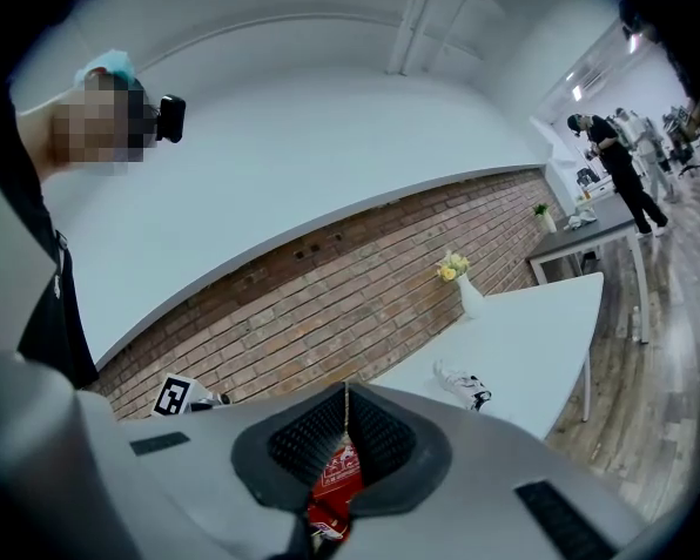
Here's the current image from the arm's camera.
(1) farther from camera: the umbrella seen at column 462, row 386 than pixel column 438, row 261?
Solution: no
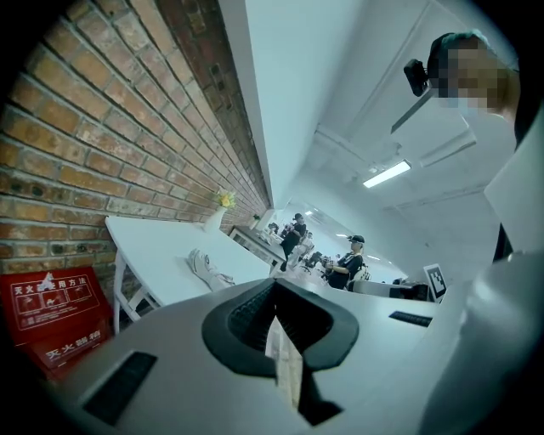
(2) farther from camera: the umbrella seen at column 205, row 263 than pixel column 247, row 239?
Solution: no
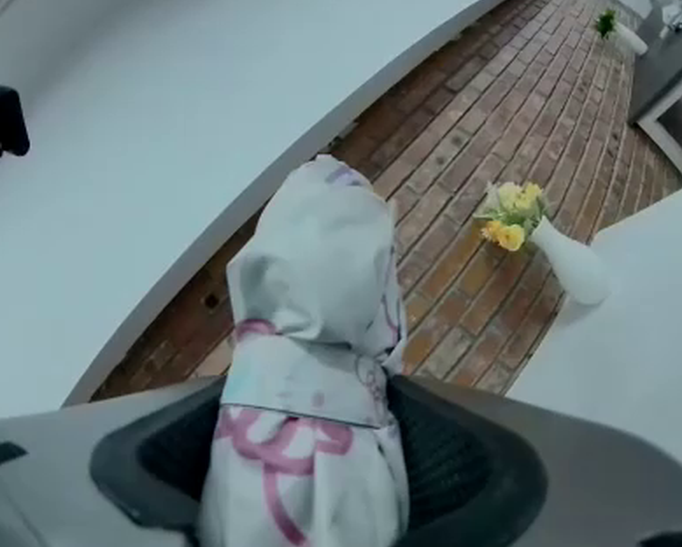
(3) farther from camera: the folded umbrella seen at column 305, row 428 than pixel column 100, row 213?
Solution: no
